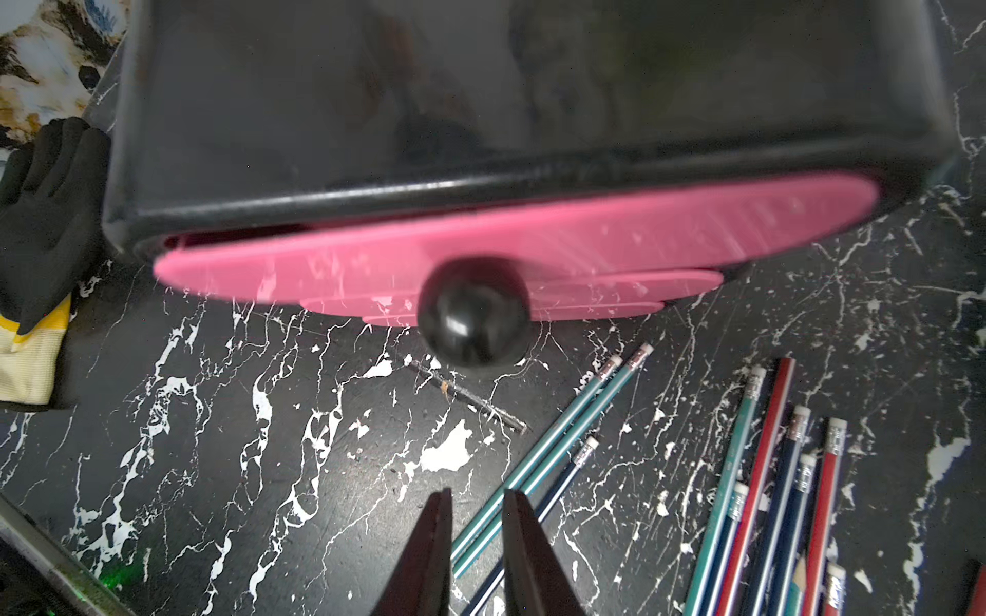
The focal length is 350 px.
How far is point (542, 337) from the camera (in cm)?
23.9
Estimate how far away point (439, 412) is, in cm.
24.4
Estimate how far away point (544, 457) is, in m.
0.23
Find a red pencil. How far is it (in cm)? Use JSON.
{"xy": [785, 370], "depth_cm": 20.8}
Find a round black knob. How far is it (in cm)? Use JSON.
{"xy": [474, 313], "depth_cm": 8.5}
